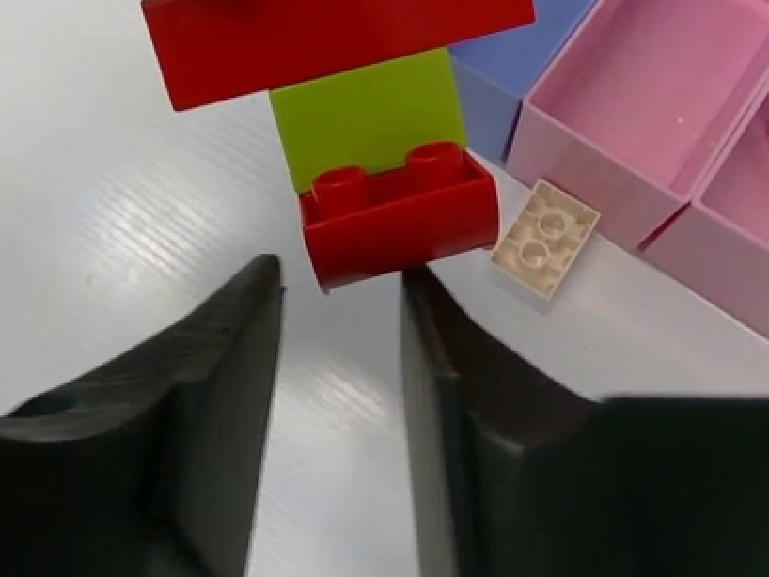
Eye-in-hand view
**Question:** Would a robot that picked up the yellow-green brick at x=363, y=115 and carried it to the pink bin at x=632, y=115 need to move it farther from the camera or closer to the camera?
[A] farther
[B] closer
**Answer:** A

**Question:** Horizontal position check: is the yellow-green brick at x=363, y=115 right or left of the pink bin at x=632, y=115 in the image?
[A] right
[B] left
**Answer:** B

